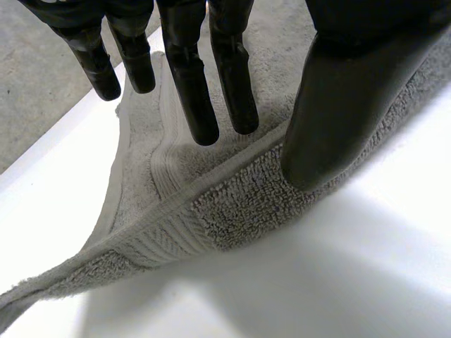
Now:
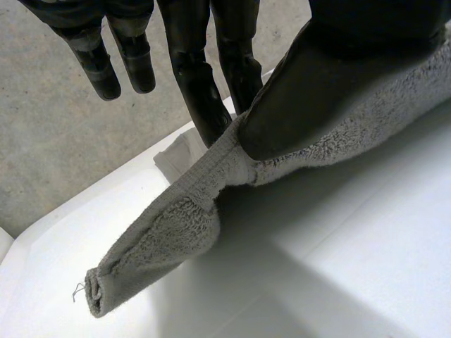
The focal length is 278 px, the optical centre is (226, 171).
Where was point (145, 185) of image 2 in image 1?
[35, 182]
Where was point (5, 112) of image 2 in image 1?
out of view
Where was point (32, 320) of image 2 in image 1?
out of view
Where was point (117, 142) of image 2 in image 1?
[3, 136]
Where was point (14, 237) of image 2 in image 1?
out of view
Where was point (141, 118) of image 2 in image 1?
[24, 104]
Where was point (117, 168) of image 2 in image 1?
[13, 163]
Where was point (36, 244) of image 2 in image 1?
out of view
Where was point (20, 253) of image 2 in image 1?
out of view
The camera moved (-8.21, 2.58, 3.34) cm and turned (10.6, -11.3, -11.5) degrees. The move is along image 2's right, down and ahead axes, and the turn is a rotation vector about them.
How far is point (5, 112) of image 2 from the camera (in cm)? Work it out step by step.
Same point in image 1: out of view, so can't triangulate
Estimated depth ≈ 52.4 cm
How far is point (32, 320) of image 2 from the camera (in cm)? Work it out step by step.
Same point in image 1: out of view, so can't triangulate
Estimated depth ≈ 24.7 cm
